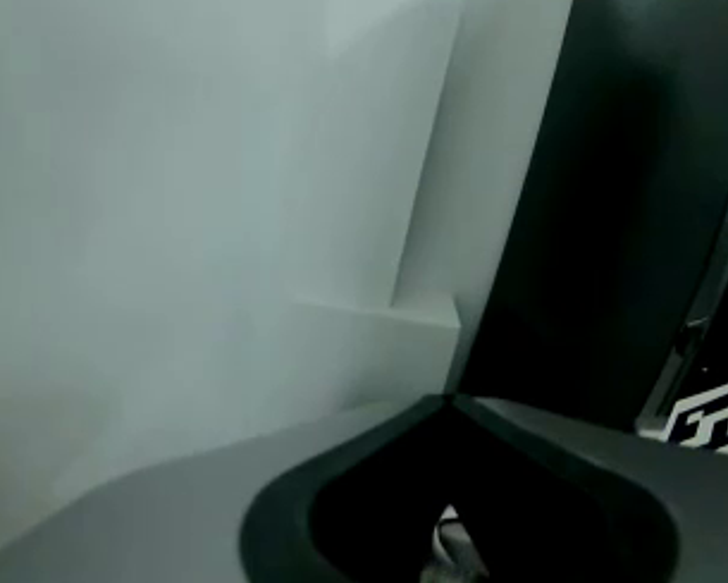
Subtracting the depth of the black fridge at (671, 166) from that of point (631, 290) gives forty-nine millimetres.
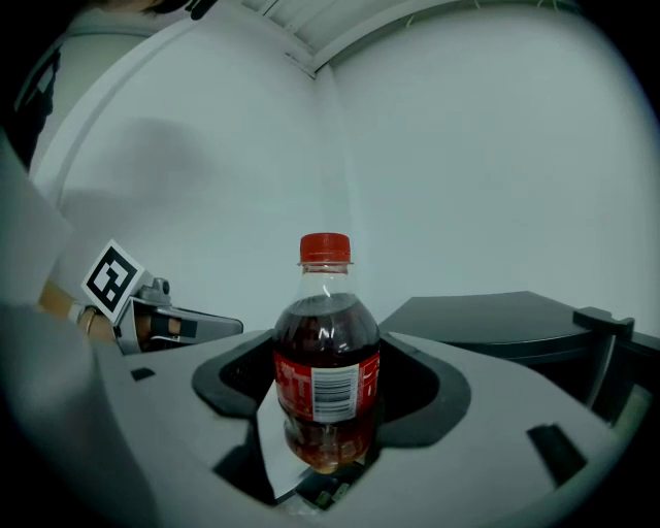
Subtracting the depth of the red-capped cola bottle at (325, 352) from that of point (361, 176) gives five hundred sixty-four millimetres.
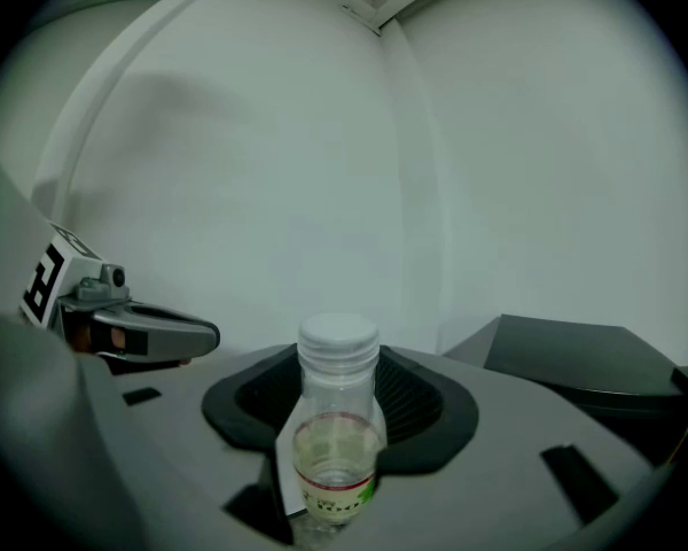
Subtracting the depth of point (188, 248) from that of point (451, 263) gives two hundred fifty-two millimetres.
